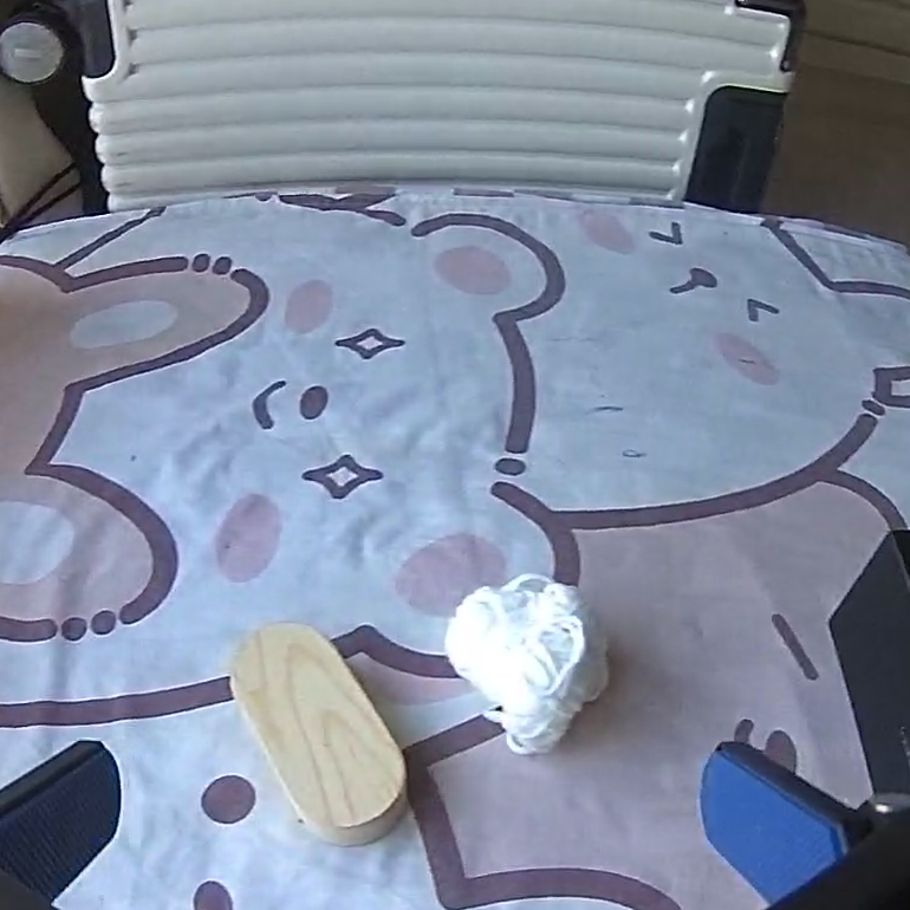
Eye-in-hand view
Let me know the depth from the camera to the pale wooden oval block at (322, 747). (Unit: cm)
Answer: 31.9 centimeters
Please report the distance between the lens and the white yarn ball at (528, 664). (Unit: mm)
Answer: 319 millimeters
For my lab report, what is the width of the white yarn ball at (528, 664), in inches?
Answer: 2.1 inches
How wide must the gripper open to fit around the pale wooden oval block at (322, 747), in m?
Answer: 0.046 meters
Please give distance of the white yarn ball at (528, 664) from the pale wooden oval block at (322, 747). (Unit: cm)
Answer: 8.2 centimeters
